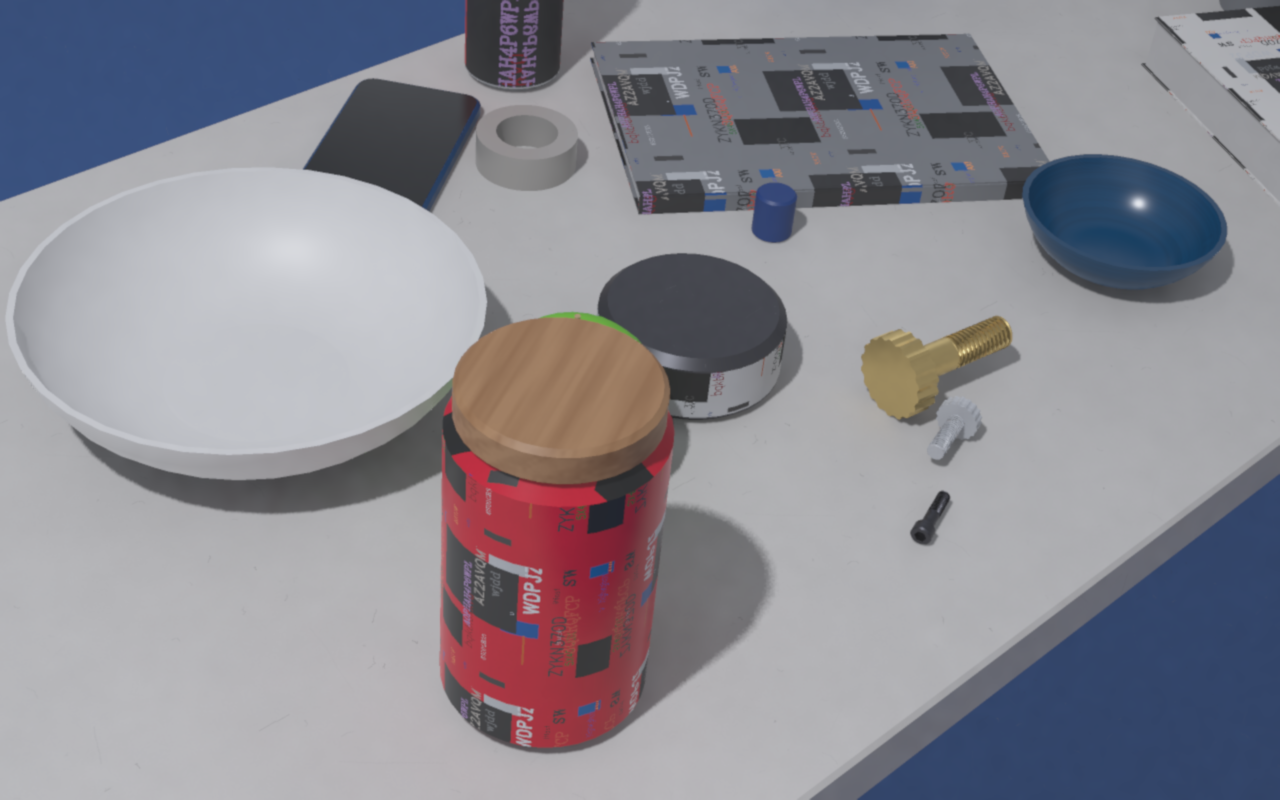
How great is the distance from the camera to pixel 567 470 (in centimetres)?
58.1

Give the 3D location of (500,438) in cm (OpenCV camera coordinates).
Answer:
(-4.4, 1.2, 58.0)

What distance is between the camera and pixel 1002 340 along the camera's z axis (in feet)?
2.768

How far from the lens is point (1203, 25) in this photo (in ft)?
3.511

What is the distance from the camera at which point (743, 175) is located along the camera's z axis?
94.9 centimetres

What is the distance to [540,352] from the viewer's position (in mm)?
613

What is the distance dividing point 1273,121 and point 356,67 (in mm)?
1728

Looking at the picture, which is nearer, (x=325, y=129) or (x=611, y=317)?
(x=611, y=317)

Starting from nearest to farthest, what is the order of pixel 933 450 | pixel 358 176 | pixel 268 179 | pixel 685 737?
pixel 685 737 → pixel 933 450 → pixel 268 179 → pixel 358 176

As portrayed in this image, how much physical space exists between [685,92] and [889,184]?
0.130m

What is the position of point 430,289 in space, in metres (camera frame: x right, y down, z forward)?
(-0.094, -0.050, 0.830)

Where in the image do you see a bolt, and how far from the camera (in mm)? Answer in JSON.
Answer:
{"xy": [930, 519], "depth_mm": 768}

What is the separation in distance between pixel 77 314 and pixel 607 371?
305 mm

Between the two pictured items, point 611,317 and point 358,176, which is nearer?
point 611,317

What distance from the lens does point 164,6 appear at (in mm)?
2616

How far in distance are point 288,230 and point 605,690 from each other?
1.021 feet

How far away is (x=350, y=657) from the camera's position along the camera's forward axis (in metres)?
0.696

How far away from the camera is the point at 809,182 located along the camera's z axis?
0.949 m
